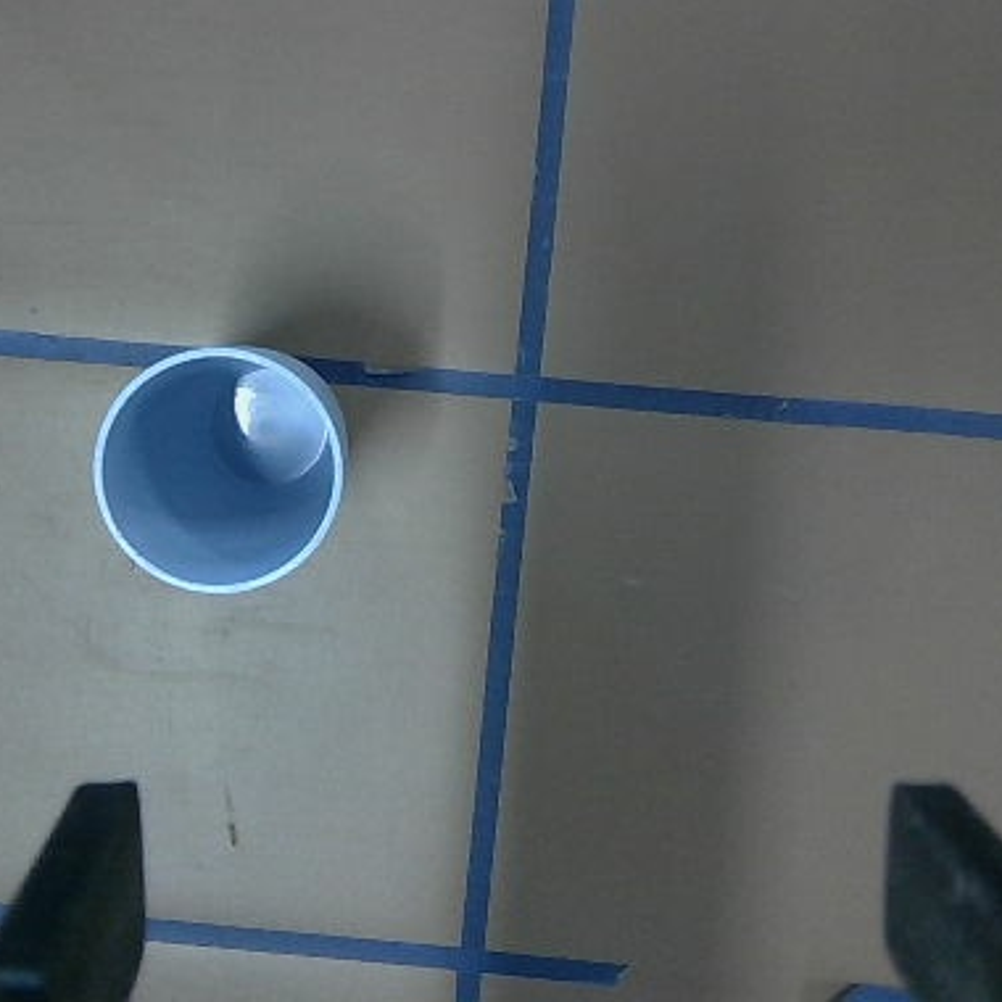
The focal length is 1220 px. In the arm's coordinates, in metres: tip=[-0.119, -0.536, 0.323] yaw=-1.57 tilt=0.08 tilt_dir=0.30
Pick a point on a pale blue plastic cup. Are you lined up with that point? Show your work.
Pale blue plastic cup: pixel (220, 454)
Spot straight below the gripper: (468, 486)
Offset right in the picture ≈ -0.097 m
Offset up in the picture ≈ 0.015 m
Picture right, in the arm's axes = (cos(yaw), sin(yaw)) = (cos(-1.57), sin(-1.57)) = (0.001, -1.000)
Picture up, in the arm's axes = (-sin(yaw), cos(yaw)) = (1.000, 0.001)
Move = offset right × picture right + offset up × picture up = -0.097 × (0.001, -1.000) + 0.015 × (1.000, 0.001) = (0.015, 0.097) m
Goal = tip + move = (-0.119, -0.536) + (0.015, 0.097) = (-0.104, -0.439) m
Length of the move = √(0.015² + 0.097²) = 0.098 m
Lined up (within 0.02 m)? 0.098 ≥ 0.02, so no
